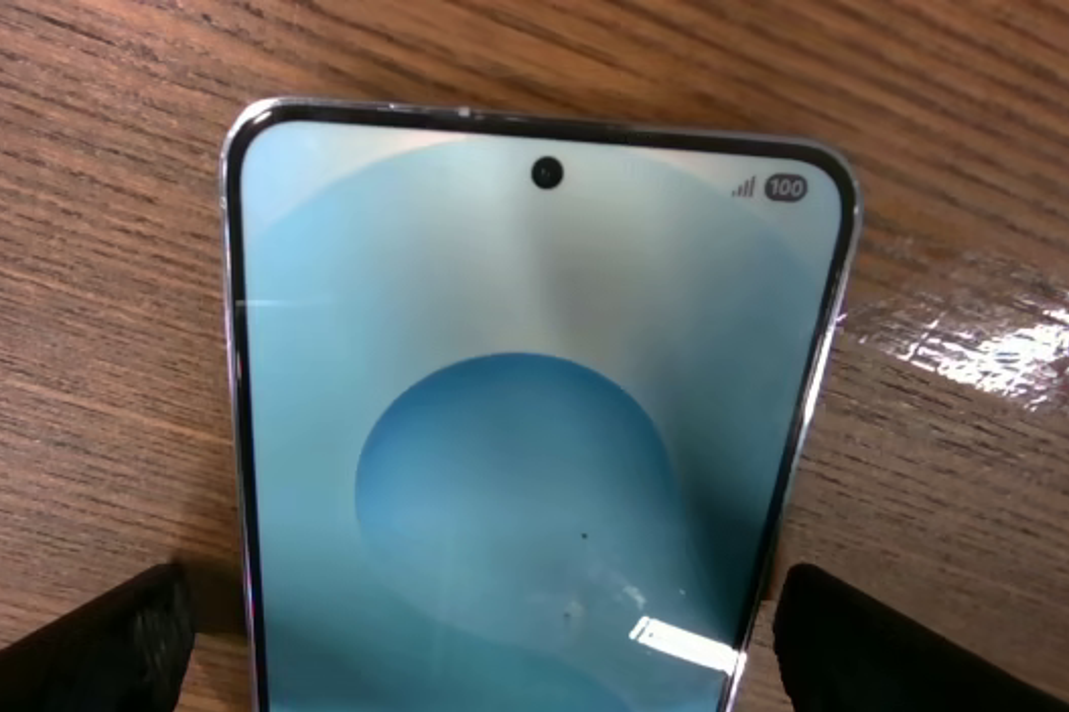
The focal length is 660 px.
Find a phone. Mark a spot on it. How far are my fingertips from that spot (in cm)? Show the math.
Where the fingertips would meet: at (485, 600), depth ≈ 9.5 cm
Phone: at (534, 293), depth ≈ 7.6 cm
Ahead = object depth - fingertip depth = 7.6 - 9.5 = -1.9 cm
Right of the fingertips ≈ 0.6 cm
Down from the fingertips ≈ -4.2 cm
Straight-line distance = √(ahead² + right² + down²) = √((-1.9)² + 0.6² + (-4.2)²) = 4.6 cm
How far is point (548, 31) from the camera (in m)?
0.07
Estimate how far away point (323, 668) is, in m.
0.09
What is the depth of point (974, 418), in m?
0.09
